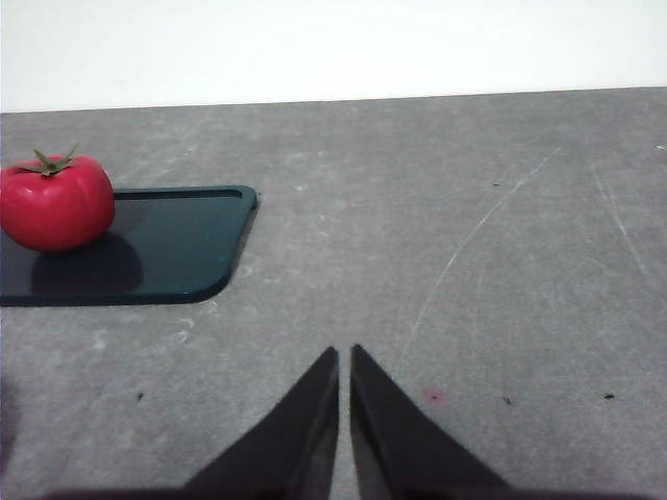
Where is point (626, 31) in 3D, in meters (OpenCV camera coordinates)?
(0.377, -0.288, 0.622)

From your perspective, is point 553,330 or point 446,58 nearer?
point 553,330

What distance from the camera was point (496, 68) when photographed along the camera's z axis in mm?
650

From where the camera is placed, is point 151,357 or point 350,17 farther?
point 350,17

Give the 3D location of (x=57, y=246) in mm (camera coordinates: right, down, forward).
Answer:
(-211, -2, 351)

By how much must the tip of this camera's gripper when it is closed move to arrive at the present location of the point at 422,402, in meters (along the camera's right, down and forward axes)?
(0.041, 0.051, 0.122)

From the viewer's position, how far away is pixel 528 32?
2.051 ft

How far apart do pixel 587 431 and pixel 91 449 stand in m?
0.24

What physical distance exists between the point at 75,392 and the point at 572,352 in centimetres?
27.9

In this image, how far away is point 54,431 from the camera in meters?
0.24

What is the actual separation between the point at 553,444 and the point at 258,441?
193 mm

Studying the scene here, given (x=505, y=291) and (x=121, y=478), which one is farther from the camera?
(x=505, y=291)

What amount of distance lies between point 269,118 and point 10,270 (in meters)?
0.36

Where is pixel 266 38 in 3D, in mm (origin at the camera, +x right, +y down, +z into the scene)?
(-101, -282, 631)

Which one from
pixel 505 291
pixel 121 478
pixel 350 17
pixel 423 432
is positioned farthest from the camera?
pixel 350 17

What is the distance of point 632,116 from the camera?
0.57 metres

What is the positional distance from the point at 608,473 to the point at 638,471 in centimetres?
1.4

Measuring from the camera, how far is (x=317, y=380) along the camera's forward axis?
3.97 inches

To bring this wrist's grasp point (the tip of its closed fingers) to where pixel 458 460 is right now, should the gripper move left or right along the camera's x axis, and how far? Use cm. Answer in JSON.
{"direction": "right", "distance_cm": 1.7}

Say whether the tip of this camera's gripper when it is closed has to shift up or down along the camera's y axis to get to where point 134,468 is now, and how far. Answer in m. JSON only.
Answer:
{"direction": "down", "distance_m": 0.074}

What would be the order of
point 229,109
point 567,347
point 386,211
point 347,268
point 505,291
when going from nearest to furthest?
point 567,347 → point 505,291 → point 347,268 → point 386,211 → point 229,109

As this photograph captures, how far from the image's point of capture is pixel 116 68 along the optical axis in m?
0.65

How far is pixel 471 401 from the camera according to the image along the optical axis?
244 mm

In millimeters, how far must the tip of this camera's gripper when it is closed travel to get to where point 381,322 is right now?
175

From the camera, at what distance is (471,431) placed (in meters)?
0.23

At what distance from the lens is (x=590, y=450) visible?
21.9 centimetres

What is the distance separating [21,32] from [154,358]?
593mm
